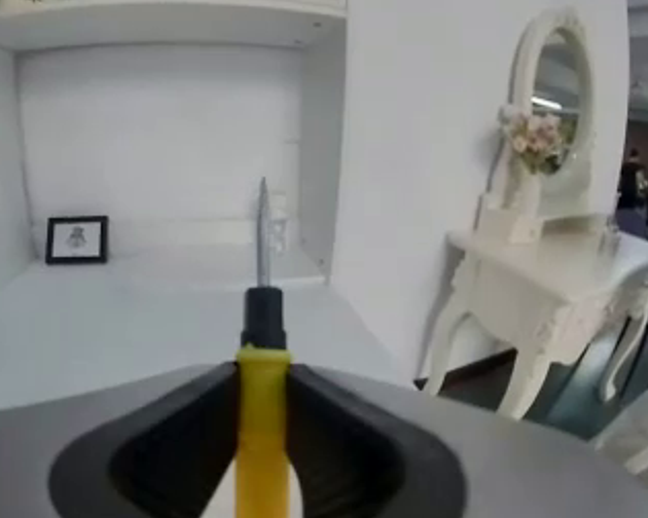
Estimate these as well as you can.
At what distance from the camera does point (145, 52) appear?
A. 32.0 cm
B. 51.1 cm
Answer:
B. 51.1 cm
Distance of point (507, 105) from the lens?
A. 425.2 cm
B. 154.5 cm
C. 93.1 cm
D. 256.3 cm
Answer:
C. 93.1 cm
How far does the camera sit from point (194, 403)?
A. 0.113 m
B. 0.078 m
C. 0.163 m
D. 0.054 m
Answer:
B. 0.078 m
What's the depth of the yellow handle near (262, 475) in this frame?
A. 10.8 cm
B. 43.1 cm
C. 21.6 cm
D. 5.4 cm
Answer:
A. 10.8 cm
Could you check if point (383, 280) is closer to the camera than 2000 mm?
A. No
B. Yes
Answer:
B. Yes
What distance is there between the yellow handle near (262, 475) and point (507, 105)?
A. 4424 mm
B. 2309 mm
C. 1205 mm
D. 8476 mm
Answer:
C. 1205 mm
